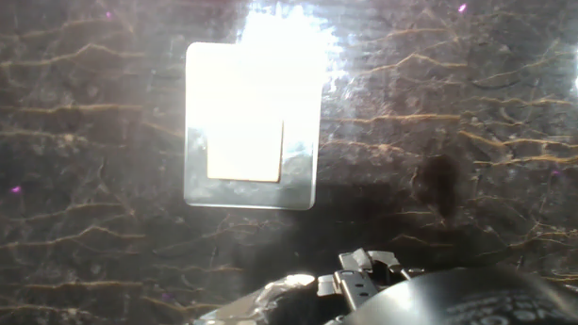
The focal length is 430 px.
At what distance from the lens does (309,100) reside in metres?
0.34

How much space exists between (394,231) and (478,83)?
137 mm

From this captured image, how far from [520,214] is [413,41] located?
16.8 cm

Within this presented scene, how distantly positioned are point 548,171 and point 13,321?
0.47m

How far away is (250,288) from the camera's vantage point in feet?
1.18

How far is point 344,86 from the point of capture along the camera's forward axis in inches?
13.55

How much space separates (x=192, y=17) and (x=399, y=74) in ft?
0.56

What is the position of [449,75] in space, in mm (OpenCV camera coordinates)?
(128, -69, 343)

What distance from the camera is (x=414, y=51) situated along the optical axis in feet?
1.12

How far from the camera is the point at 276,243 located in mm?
357

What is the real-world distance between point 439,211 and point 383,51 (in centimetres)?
13.9

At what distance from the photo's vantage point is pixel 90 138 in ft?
1.15

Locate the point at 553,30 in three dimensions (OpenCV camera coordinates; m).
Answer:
(0.209, -0.105, 0.339)

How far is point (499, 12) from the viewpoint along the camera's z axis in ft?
1.11

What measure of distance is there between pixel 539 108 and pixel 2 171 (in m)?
0.44

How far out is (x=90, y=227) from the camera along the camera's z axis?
0.36 meters

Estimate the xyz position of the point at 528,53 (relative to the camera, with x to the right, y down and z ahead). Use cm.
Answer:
(19.1, -8.7, 34.1)

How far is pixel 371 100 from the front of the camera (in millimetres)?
345
